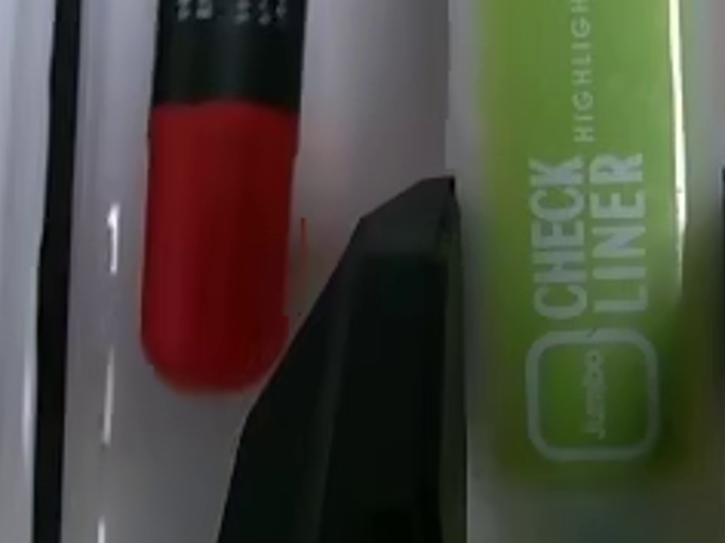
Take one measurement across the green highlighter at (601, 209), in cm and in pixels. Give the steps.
Physical size ≈ 2.3 cm
Edge pixels: (466, 213), (721, 207)
Size in the image = √((721 - 466)² + (213 - 207)²) = 255 px
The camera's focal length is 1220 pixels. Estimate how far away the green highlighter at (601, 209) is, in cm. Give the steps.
Distance from the camera = focal length · physical size / size in the image = 1220 · 2.3 / 255 = 11.0 cm
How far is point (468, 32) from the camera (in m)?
0.115
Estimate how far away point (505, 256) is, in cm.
10.9
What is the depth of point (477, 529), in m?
0.107
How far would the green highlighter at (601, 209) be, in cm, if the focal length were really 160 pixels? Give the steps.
Distance from the camera = focal length · physical size / size in the image = 160 · 2.3 / 255 = 1.4 cm
